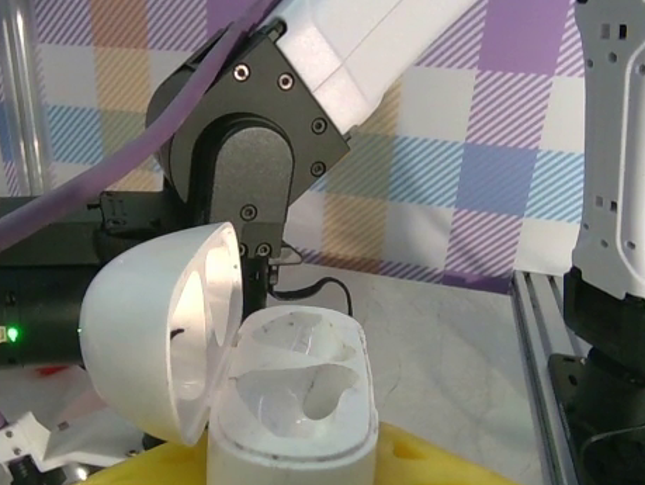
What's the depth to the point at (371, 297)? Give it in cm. I'd estimate 65.5 cm.
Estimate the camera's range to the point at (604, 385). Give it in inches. 16.6 in.
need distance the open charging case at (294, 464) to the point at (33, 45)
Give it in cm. 89.9 cm or so.
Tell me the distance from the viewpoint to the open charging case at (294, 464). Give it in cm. 5.6 cm from the camera.
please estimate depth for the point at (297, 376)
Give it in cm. I'd say 6.8 cm.
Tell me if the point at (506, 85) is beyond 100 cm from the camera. No
